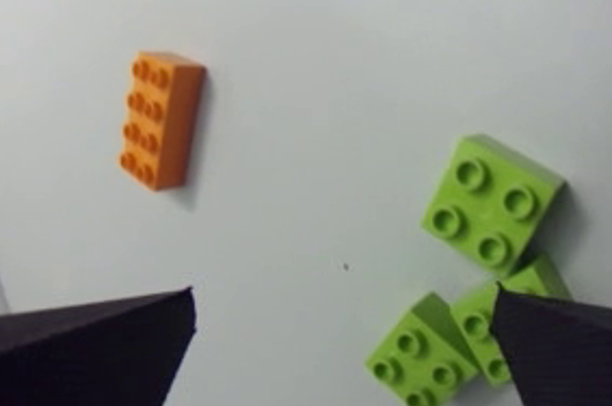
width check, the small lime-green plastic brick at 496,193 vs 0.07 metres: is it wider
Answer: nope
